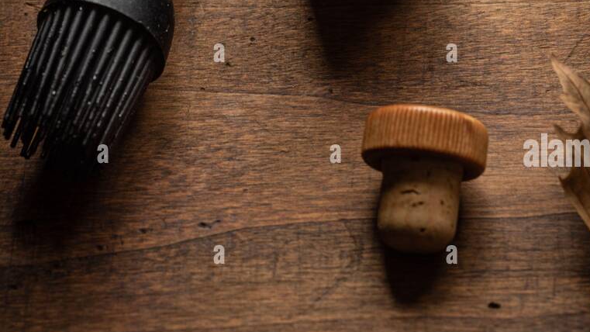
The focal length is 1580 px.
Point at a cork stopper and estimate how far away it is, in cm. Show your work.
Location: (422, 171)
Endpoints: (415, 251), (428, 105)
Apparent size = √((428 − 415)² + (251 − 105)²) = 147 px
Physical size ≈ 3.7 cm
Depth = focal length × physical size ÷ apparent size = 1580 × 3.7 ÷ 147 = 39.8 cm
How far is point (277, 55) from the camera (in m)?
0.434
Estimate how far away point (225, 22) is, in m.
0.439
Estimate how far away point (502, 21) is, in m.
0.435
